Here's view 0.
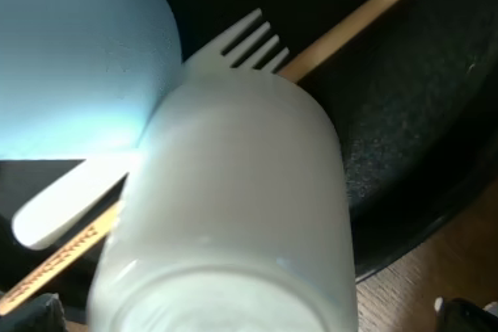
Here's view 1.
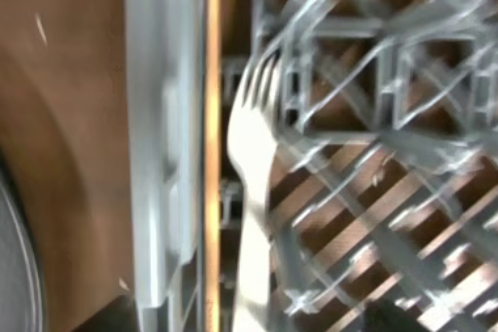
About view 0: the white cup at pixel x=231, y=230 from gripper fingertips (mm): 24
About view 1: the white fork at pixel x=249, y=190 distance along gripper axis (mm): 116
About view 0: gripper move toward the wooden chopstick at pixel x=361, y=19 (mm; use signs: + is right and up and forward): [36, 56, 78]
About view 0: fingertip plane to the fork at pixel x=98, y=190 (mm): 95
